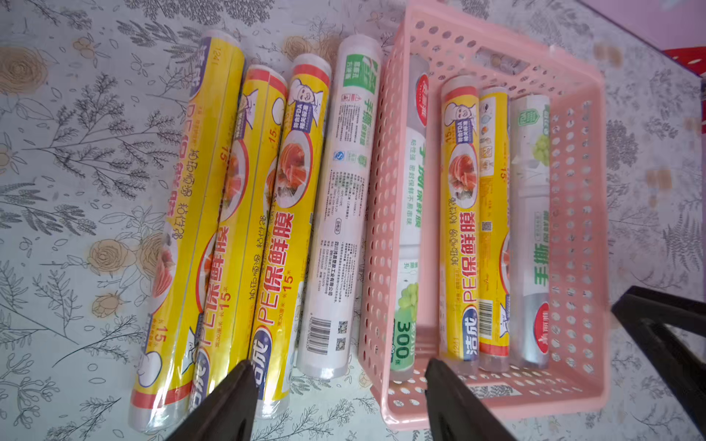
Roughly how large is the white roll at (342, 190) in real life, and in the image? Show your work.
True size ≈ 30.2 cm
Edges: (320, 377), (362, 35)
Size in pixels = √((362 - 320)² + (377 - 35)²) = 345 px
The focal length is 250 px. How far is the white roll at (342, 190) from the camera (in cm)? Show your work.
Distance = focal length × true size / size in pixels = 250 × 30.2 / 345 = 21.9 cm
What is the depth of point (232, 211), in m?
0.210
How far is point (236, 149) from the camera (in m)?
0.217
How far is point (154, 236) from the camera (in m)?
0.225
